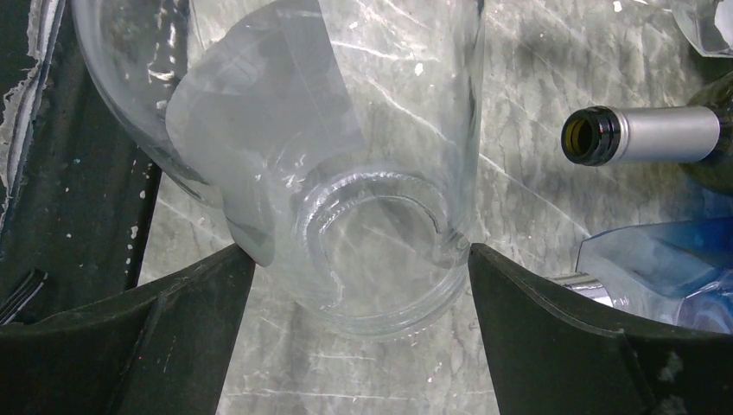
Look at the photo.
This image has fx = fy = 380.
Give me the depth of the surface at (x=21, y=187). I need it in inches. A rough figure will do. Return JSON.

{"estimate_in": 8}

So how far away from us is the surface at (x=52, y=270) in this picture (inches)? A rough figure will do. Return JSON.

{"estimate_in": 8}

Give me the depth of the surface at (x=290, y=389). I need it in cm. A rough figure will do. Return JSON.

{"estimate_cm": 21}

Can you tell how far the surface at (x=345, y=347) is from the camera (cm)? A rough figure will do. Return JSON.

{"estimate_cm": 22}

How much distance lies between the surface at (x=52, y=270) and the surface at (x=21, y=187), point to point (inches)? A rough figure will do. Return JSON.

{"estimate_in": 2}

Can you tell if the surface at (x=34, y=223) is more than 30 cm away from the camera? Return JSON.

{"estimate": false}

